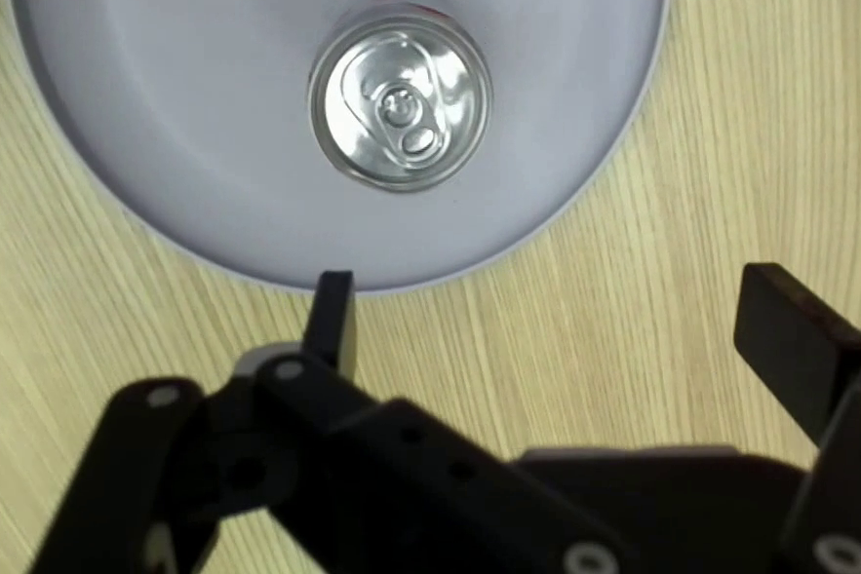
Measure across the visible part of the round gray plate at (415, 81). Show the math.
Physical span ≈ 25.6 cm
Endpoints: (37, 81), (645, 81)
Span in pixels = 645 - 37 = 608 px
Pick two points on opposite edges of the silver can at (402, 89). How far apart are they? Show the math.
Physical span ≈ 5.3 cm
Endpoints: (322, 49), (485, 130)
Span in pixels = sqrt((485 - 322)^2 + (130 - 49)^2) = 182 px
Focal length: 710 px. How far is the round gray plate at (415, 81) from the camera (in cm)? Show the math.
Depth = focal length * physical span / span in pixels = 710 * 25.6 / 608 = 29.9 cm
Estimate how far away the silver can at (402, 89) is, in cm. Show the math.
Depth = focal length * physical span / span in pixels = 710 * 5.3 / 182 = 20.7 cm
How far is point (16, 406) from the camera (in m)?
0.37
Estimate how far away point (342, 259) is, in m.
0.34
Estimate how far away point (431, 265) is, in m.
0.34
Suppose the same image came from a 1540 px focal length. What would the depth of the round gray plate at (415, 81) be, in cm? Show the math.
Depth = focal length * physical span / span in pixels = 1540 * 25.6 / 608 = 64.8 cm
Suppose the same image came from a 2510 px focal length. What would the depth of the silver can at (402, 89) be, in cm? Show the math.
Depth = focal length * physical span / span in pixels = 2510 * 5.3 / 182 = 73.1 cm
